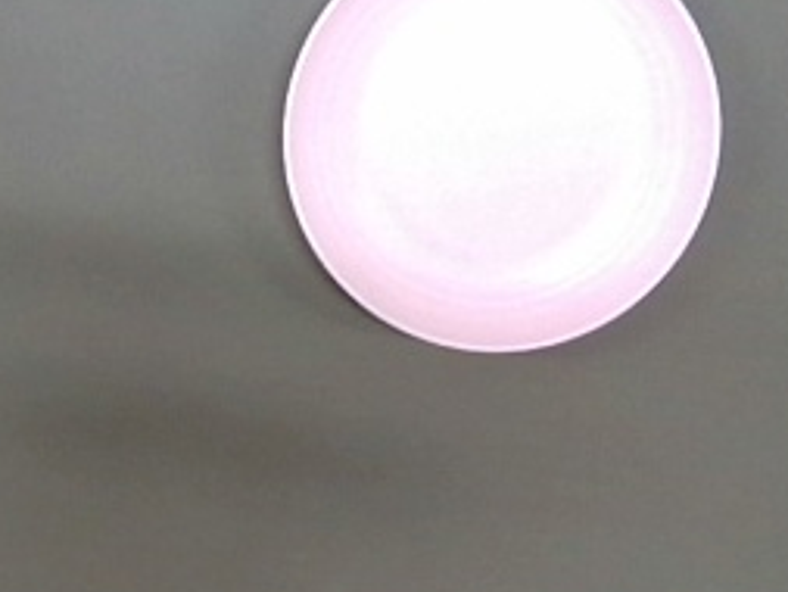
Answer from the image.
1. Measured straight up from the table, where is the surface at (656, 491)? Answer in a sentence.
The surface at (656, 491) is 0.000 metres above the table.
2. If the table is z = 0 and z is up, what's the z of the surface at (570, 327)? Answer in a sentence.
Relative to the table, the height of the surface at (570, 327) is 0.020 metres.
